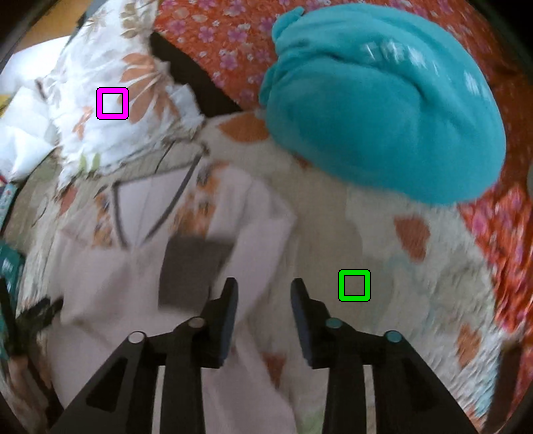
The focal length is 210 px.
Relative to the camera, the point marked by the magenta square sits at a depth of 249 mm.
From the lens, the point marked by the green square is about 199 mm away.
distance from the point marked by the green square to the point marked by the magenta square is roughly 485 mm
